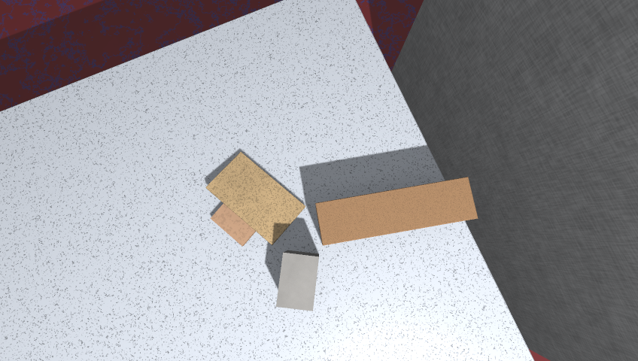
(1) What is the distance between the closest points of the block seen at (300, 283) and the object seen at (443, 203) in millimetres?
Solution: 16
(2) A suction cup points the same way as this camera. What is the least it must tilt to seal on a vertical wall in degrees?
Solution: 81
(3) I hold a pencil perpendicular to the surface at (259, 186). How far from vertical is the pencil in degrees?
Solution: 9
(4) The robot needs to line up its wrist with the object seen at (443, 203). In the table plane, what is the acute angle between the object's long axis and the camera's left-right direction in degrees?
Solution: 10
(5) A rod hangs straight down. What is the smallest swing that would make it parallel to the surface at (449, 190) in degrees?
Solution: 90
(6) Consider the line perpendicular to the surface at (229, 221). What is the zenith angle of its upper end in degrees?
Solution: 0
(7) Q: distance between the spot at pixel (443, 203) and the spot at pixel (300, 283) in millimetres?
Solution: 225
